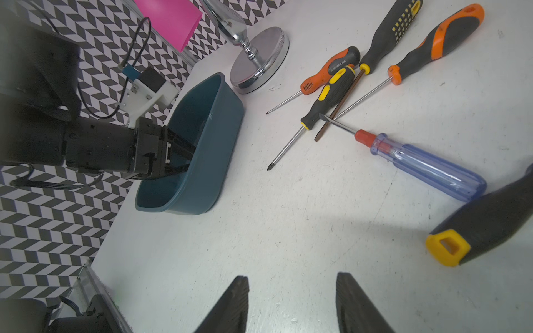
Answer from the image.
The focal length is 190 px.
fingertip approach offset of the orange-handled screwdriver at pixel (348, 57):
19.5 cm
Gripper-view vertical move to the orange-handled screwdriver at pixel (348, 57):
Up
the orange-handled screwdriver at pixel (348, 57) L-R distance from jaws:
8.1 cm right
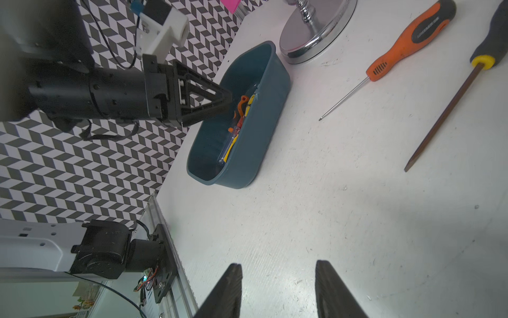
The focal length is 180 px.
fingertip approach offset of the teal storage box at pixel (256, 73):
34.3 cm
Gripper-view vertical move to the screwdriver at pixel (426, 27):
Up
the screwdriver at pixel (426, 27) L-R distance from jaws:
15.0 cm right
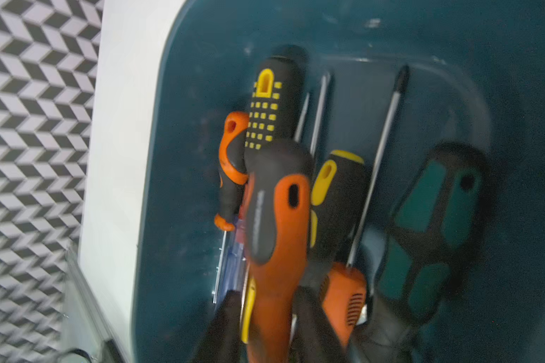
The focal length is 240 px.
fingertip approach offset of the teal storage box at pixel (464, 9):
2.0 cm
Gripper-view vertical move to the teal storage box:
Up
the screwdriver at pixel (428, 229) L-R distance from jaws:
6.4 cm right
